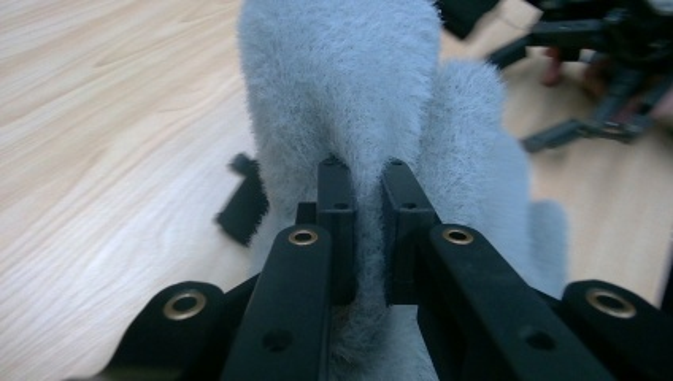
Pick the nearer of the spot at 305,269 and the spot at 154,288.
Of the spot at 154,288 and the spot at 305,269, the one nearer the lens is the spot at 305,269.
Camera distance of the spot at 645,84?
From the look of it, the spot at 645,84 is 24.3 centimeters from the camera.
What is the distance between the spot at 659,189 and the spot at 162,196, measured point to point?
Straight-line distance, the spot at 659,189 to the spot at 162,196: 39.6 centimeters.
